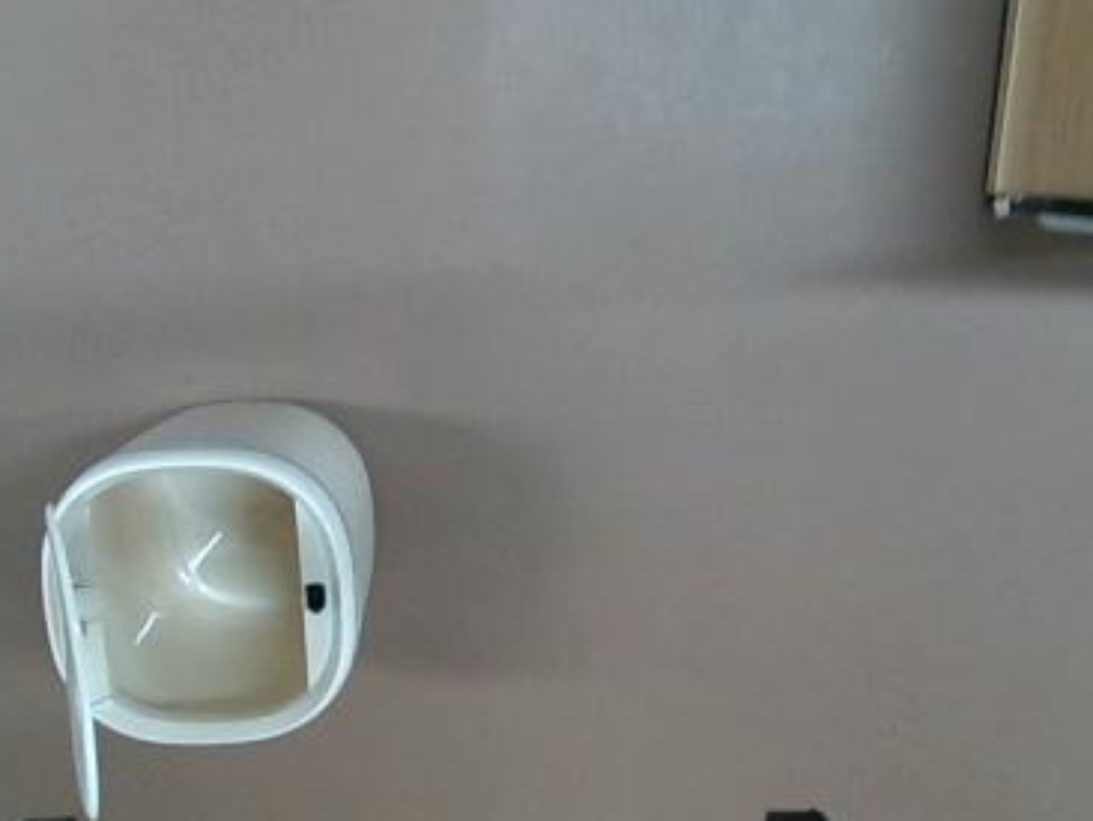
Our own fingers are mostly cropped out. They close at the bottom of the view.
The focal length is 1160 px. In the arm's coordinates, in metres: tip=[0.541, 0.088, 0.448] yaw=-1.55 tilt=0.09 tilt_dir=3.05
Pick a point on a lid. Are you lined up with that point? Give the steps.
Lid: pixel (73, 691)
Spot straight below the gripper: (501, 323)
Gap right in the image: about -0.181 m
Gap up in the image: about -0.131 m
Image right, in the arm's axes = (cos(yaw), sin(yaw)) = (cos(-1.55), sin(-1.55)) = (0.021, -1.000)
Image up, in the arm's axes = (-sin(yaw), cos(yaw)) = (1.000, 0.021)
Move = gap right * image right + gap up * image up = -0.181 * (0.021, -1.000) + (-0.131) * (1.000, 0.021) = (-0.135, 0.178) m
Goal = tip + move = (0.541, 0.088) + (-0.135, 0.178) = (0.406, 0.266) m
Length of the move = sqrt((-0.135)^2 + 0.178^2) = 0.223 m
Lined up (within 0.02 m)? 0.223 >= 0.02, so no
